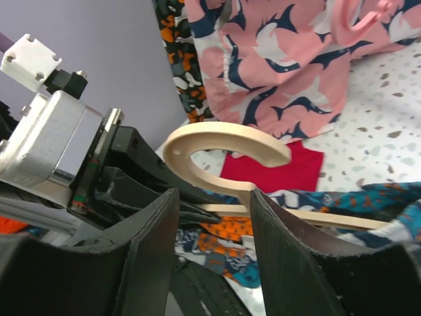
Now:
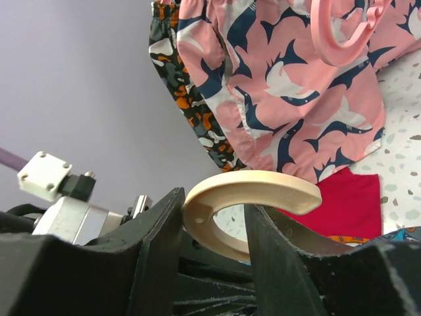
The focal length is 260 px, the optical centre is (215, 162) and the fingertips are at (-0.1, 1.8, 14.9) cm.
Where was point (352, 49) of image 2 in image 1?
[355, 34]
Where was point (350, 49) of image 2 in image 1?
[354, 33]
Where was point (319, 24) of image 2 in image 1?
[343, 2]
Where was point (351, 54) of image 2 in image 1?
[353, 38]
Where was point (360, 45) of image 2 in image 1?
[362, 31]
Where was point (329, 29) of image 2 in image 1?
[347, 9]
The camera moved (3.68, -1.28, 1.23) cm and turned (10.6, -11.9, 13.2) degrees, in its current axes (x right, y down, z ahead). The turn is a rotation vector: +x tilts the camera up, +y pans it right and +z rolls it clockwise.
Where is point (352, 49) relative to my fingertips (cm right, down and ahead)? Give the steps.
Match in image 1: (355, 34)
Lens distortion: small
Corrected for the turn = (355, 34) rotated by (-10.6, 11.9, -13.2) degrees = (386, 42)
Shift in x = 386 - 352 = 34 px
Pixels from centre = 386 - 215 = 171 px
Depth = (focal length · move right - pixels from centre · move ahead) / shift = (260 · 3.68 - 171 · 1.23) / 34 = (956.8 - 210.33) / 34 = 746.47 / 34 = 22.0 cm
Right of the camera ≈ 11.7 cm
Down from the camera ≈ -9.7 cm
Offset = (right, down, depth) - fingertips = (11.7, -9.7, 22.0) - (-0.1, 1.8, 14.9) = (11.8, -11.5, 7.1) cm
Between the fingers? no
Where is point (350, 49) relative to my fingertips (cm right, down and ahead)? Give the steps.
Match in image 1: (354, 33)
Lens distortion: small
Corrected for the turn = (354, 33) rotated by (-10.6, 11.9, -13.2) degrees = (385, 41)
Shift in x = 385 - 350 = 35 px
Pixels from centre = 385 - 215 = 170 px
Depth = (focal length · move right - pixels from centre · move ahead) / shift = (260 · 3.68 - 170 · 1.23) / 35 = (956.8 - 209.1) / 35 = 747.7 / 35 = 21.4 cm
Right of the camera = (x - centre x) · depth / focal length = (350 - 215) · 21.4 / 260 = 11.1 cm
Down from the camera = (y - centre y) · depth / focal length = (49 - 162) · 21.4 / 260 = -9.3 cm
Offset = (right, down, depth) - fingertips = (11.1, -9.3, 21.4) - (-0.1, 1.8, 14.9) = (11.2, -11.1, 6.5) cm
Between the fingers? no
